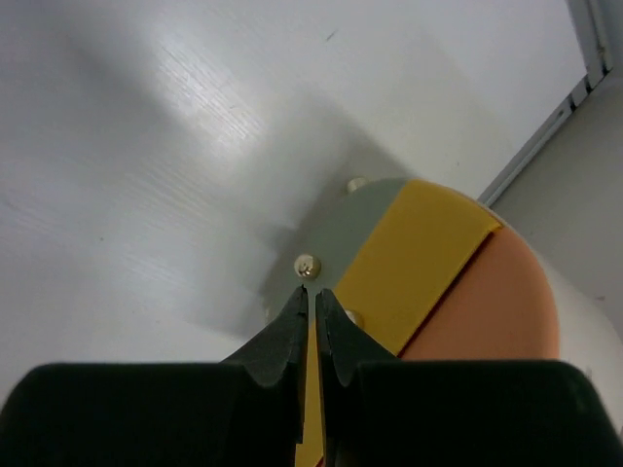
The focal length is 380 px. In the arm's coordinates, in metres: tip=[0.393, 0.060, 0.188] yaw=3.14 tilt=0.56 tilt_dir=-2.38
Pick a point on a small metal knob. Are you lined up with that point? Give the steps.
Small metal knob: at (308, 265)
Where the gripper would land: (210, 160)
Offset right in the image ≈ 0.059 m
Offset up in the image ≈ -0.081 m
Image right, in the arm's axes = (cos(yaw), sin(yaw)) = (cos(3.14), sin(3.14)) = (-1.000, 0.002)
Image up, in the arm's axes = (-sin(yaw), cos(yaw)) = (-0.002, -1.000)
Move = offset right × image right + offset up × image up = 0.059 × (-1.000, 0.002) + (-0.081) × (-0.002, -1.000) = (-0.059, 0.081) m
Target = tip + move = (0.393, 0.060) + (-0.059, 0.081) = (0.334, 0.141) m
Length of the move = √((-0.059)² + 0.081²) = 0.100 m
Lined up (within 0.02 m)? 0.100 ≥ 0.02, so no
